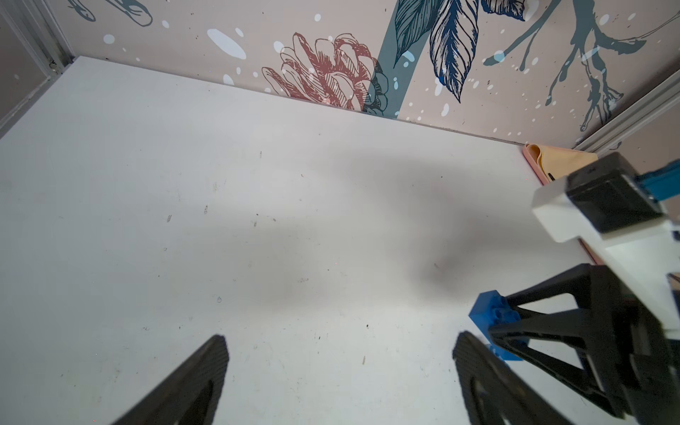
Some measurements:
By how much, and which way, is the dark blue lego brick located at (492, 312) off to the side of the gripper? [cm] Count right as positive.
12.4
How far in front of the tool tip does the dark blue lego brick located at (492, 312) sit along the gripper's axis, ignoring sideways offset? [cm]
7.4
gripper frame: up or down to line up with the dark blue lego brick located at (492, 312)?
down
